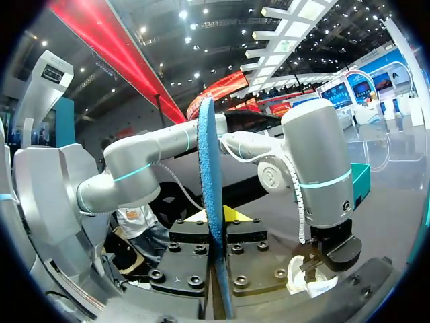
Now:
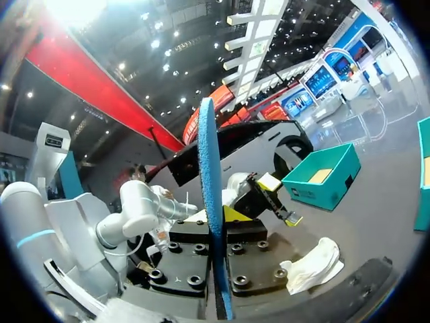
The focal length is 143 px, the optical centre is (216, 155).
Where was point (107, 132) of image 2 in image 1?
[113, 90]
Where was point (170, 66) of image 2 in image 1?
[192, 39]
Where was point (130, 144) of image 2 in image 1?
[133, 106]
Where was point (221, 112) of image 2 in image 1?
[230, 96]
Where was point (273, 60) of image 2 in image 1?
[295, 62]
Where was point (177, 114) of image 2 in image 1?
[187, 88]
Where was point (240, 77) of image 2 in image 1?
[259, 69]
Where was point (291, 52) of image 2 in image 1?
[315, 60]
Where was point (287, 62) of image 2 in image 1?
[308, 68]
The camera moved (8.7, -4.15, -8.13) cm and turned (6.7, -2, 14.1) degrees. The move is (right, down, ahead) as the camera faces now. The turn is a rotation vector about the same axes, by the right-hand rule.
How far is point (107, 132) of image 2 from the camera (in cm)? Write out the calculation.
In image 1: (113, 90)
Lens distortion: too large to triangulate
Estimated depth ≈ 502.2 cm
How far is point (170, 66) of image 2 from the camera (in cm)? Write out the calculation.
In image 1: (192, 39)
Lens distortion: too large to triangulate
Estimated depth ≈ 491.4 cm
